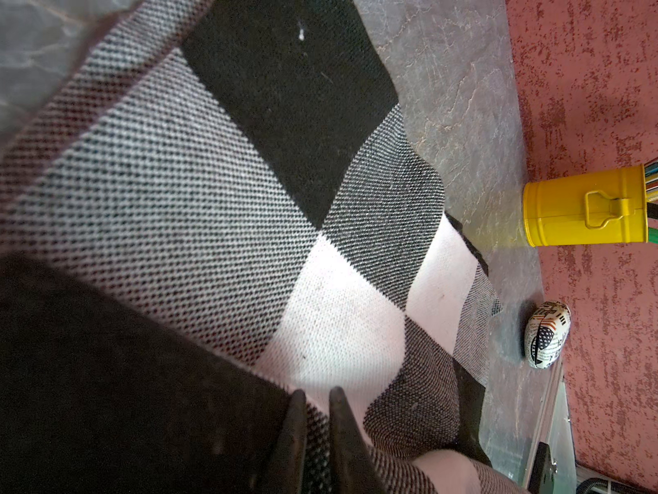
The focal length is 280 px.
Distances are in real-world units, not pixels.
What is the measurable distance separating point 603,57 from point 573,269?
1.003 ft

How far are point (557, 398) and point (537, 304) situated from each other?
0.645 feet

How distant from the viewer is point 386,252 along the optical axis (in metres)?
0.151

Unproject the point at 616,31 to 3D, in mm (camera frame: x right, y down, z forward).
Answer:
(383, -270, 382)

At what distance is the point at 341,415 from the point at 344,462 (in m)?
0.014

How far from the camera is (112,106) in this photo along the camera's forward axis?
0.074 metres

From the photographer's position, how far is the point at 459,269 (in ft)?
0.691

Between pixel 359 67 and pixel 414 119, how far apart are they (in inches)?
2.78

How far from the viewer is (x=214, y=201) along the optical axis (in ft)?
0.291

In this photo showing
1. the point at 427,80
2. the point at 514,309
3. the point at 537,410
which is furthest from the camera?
the point at 537,410

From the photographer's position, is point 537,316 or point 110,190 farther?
point 537,316

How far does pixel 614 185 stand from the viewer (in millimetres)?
344

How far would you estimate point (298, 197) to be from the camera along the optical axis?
111mm

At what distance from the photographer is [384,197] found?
152 mm

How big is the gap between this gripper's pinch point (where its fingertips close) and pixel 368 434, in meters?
0.054

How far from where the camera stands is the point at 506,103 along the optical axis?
37.6 centimetres

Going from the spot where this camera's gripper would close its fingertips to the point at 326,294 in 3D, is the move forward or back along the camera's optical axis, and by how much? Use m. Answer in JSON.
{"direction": "forward", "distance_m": 0.025}

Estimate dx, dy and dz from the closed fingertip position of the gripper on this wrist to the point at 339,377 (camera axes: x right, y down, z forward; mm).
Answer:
(8, 4, 26)

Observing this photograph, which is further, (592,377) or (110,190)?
(592,377)

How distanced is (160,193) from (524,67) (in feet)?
1.908

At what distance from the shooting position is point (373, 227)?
14.3 cm

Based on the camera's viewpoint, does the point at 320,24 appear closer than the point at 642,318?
Yes

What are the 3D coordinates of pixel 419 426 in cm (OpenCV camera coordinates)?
(5.0, 9.3, 15.6)

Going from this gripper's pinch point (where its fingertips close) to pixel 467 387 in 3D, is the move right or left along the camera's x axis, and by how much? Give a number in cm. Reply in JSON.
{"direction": "right", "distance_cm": 10.6}

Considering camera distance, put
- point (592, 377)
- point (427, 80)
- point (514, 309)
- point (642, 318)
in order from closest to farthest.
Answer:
1. point (427, 80)
2. point (514, 309)
3. point (642, 318)
4. point (592, 377)

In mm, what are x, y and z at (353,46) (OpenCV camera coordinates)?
(12, -99, 145)

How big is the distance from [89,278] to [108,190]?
22 mm
